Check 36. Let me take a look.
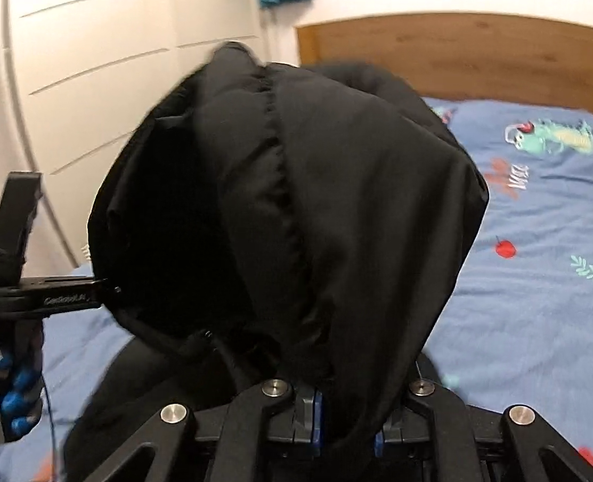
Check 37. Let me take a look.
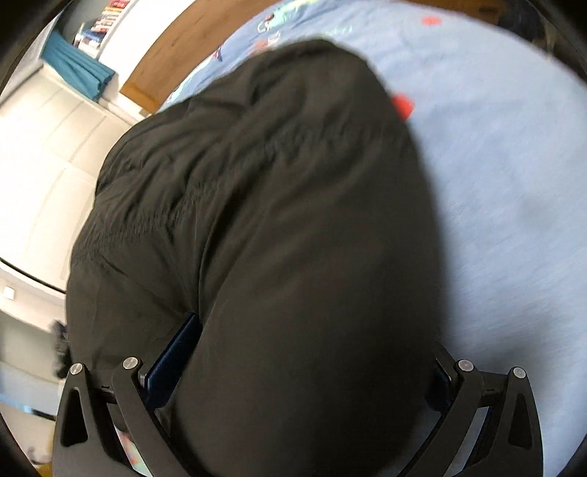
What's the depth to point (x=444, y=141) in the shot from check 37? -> Its depth is about 3.9 in.
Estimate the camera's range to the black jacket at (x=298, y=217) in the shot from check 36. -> I'd say 3.2 in.
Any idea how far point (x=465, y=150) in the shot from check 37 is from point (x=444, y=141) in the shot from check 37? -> The distance is about 0.6 in.
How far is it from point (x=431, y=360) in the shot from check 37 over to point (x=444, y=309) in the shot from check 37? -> Roughly 0.9 in.
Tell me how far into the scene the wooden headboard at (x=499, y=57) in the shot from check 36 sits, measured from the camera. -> 39.5 in, roughly.
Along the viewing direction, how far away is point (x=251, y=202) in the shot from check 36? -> 3.2 in or so.
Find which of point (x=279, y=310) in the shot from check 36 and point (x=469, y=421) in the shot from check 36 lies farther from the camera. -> I think point (x=279, y=310) in the shot from check 36.
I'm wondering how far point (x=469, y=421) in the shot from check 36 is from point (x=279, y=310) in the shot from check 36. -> Just about 2.2 in.
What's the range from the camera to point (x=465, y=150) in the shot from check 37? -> Close to 3.5 in.
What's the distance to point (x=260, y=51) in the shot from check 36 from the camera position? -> Depth: 64.3 in.
